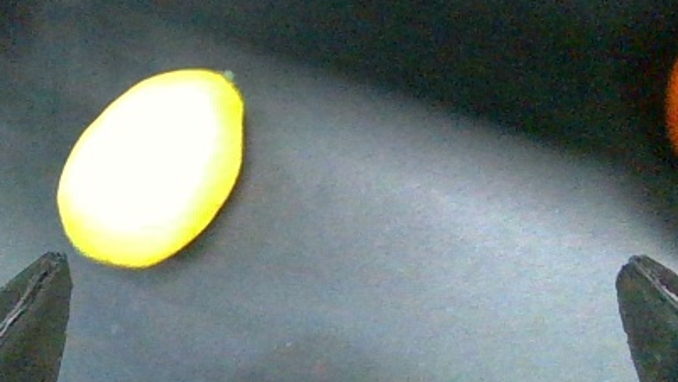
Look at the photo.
Would swinging the camera left bring the lemon closer to the middle of the image?
Yes.
Turned upside down by a half turn, would the image show the lemon in its right half?
Yes.
